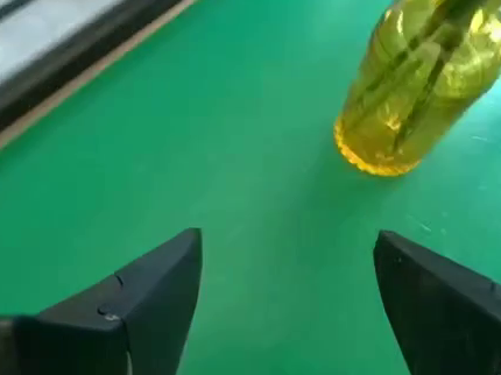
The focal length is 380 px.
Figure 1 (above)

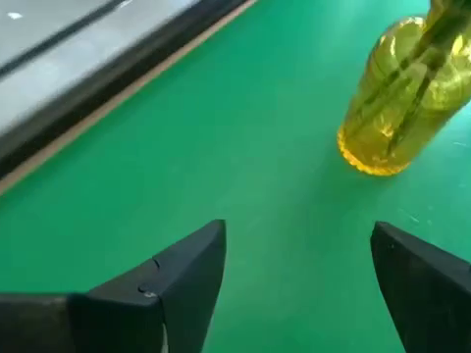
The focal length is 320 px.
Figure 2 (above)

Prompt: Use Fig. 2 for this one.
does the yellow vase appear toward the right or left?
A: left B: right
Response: B: right

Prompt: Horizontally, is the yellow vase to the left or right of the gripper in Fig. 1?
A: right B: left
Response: A: right

